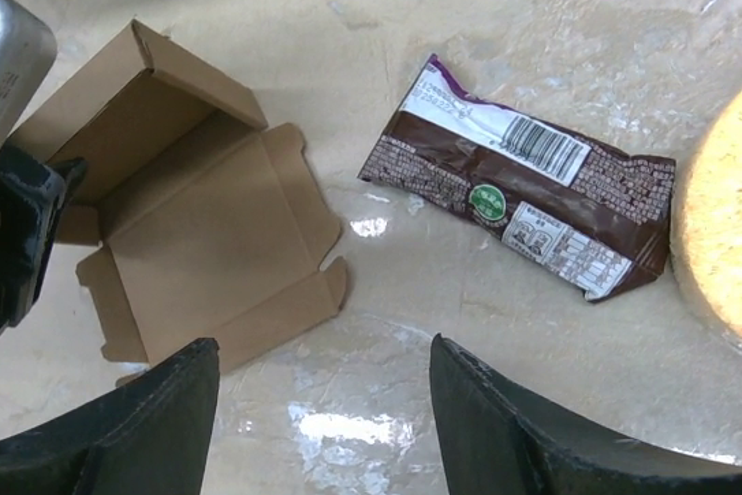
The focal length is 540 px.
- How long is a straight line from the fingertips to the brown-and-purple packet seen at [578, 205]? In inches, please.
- 4.5 inches
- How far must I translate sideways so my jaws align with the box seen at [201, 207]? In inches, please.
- 2.7 inches left
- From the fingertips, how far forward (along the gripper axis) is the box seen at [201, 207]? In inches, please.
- 5.6 inches
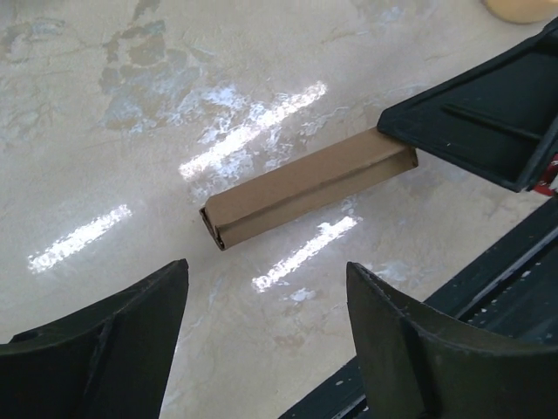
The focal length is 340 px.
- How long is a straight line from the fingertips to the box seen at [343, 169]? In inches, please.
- 2.9 inches
